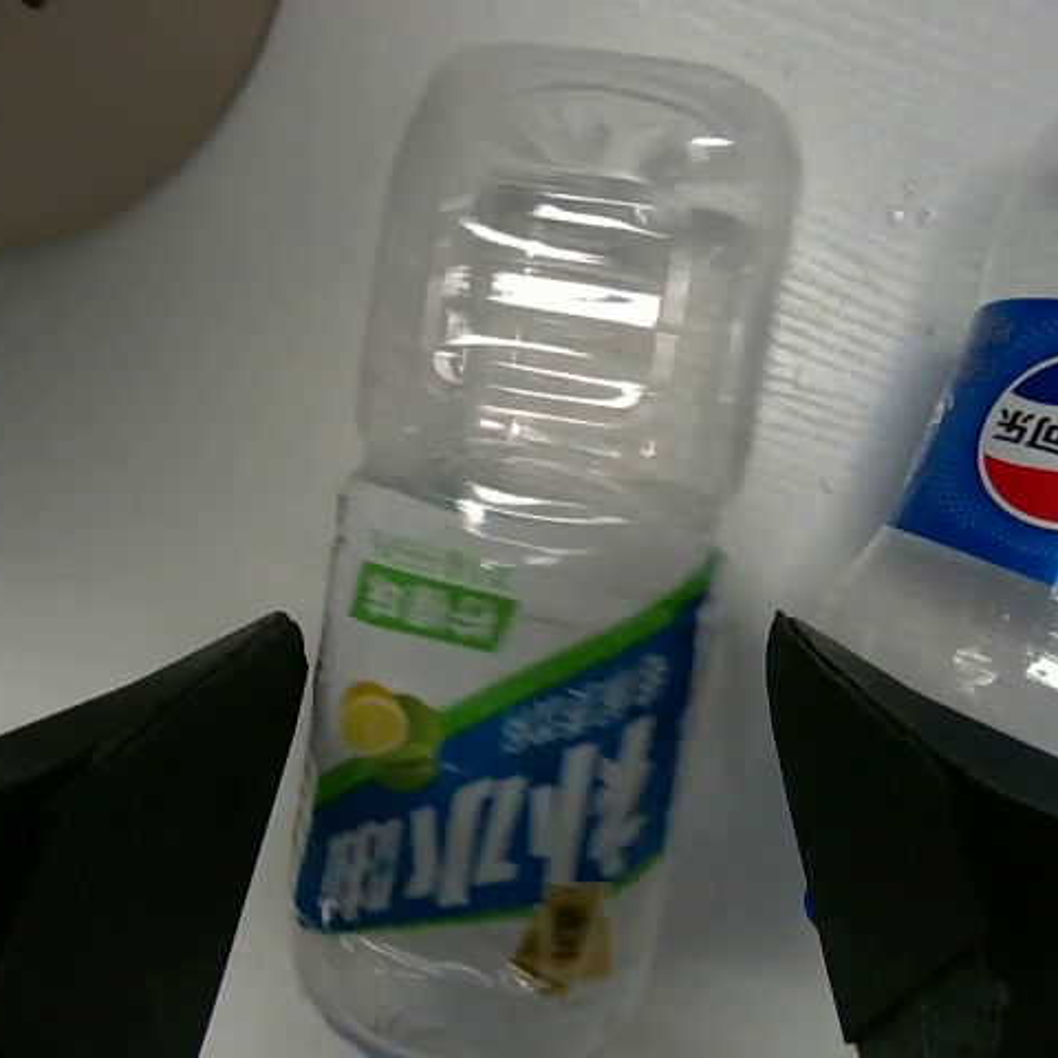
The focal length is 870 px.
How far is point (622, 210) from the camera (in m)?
0.178
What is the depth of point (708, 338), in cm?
18.0
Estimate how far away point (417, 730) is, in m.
0.124
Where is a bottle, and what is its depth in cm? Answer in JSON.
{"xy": [585, 221], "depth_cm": 17.9}
